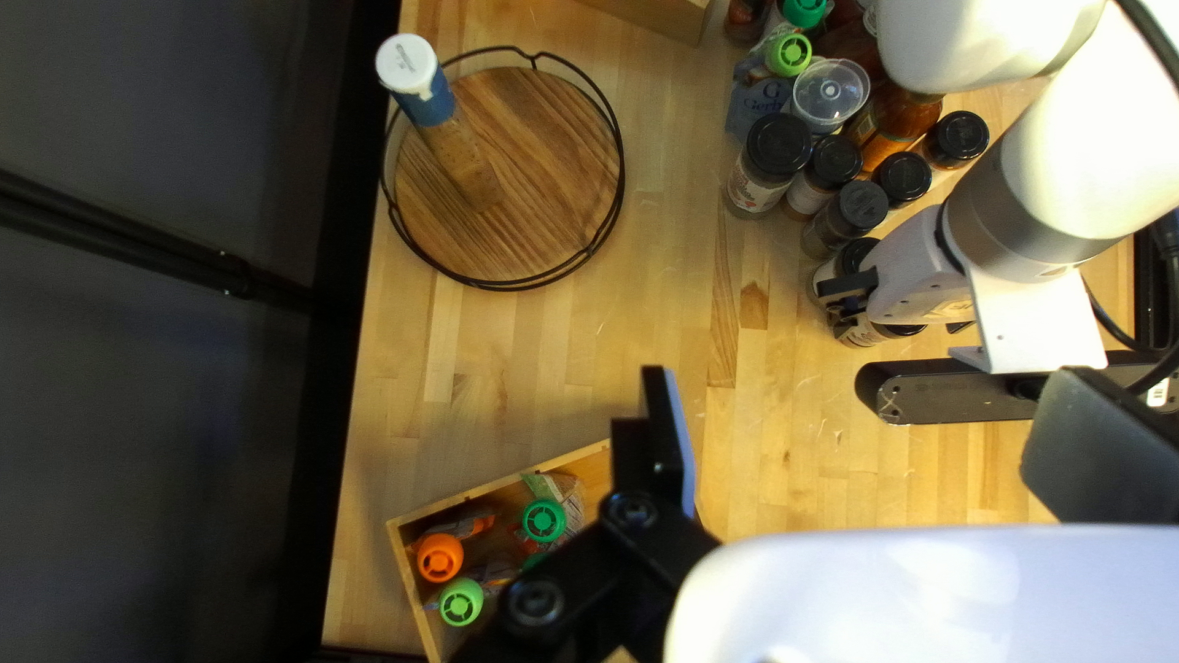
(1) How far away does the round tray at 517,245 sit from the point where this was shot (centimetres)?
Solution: About 64.0 cm from the camera.
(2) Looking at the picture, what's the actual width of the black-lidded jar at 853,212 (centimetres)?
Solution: It's about 3.9 cm across.
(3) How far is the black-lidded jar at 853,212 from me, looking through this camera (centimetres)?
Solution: 53.9 cm.
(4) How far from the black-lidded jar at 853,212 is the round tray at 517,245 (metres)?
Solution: About 0.309 m.
